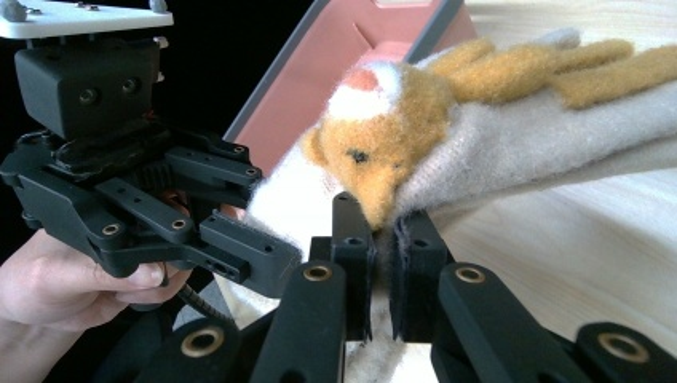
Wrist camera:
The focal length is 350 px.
- Say whether pixel (42, 48) sits closer to the lens than pixel (395, 42) does. Answer yes or no.
- yes
- How far from the camera would you say pixel (360, 59) is?
- 42.7 cm
- I need the actual distance from pixel (526, 217) to pixel (425, 289), not the on-screen one.
- 19.0 cm
- Assess if pixel (526, 217) is at a larger distance from the camera than pixel (347, 254). Answer yes or no.
- yes
- depth of pixel (160, 136)
- 17.5 cm
- Pixel (425, 289) is less than 20 cm from camera, true? Answer yes or no.
- yes
- how far between pixel (160, 136) and pixel (360, 59)
- 30.8 cm
